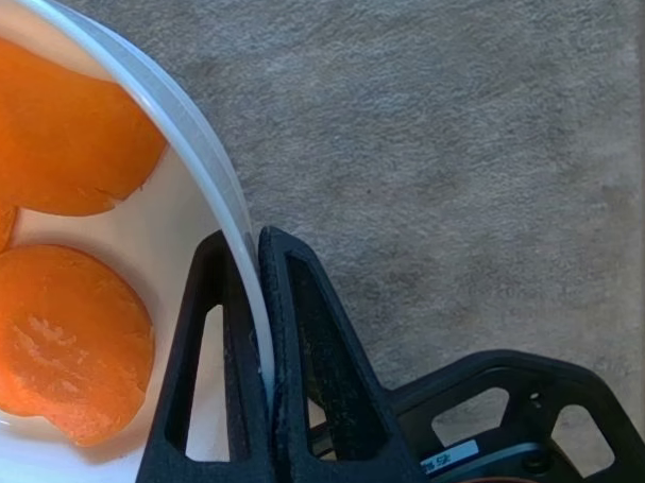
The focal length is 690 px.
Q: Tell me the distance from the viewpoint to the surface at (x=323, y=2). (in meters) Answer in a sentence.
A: Along the camera's viewing axis, the surface at (x=323, y=2) is 0.72 meters out.
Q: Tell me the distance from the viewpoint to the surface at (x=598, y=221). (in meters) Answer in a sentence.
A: Along the camera's viewing axis, the surface at (x=598, y=221) is 0.83 meters out.
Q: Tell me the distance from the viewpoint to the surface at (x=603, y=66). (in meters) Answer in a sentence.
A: Along the camera's viewing axis, the surface at (x=603, y=66) is 0.77 meters out.
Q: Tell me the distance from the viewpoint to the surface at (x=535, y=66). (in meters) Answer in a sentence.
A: Along the camera's viewing axis, the surface at (x=535, y=66) is 0.76 meters out.
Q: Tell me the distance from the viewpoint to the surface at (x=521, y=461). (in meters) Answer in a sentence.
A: Along the camera's viewing axis, the surface at (x=521, y=461) is 0.31 meters out.
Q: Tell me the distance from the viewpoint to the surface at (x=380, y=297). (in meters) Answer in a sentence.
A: Along the camera's viewing axis, the surface at (x=380, y=297) is 0.84 meters out.
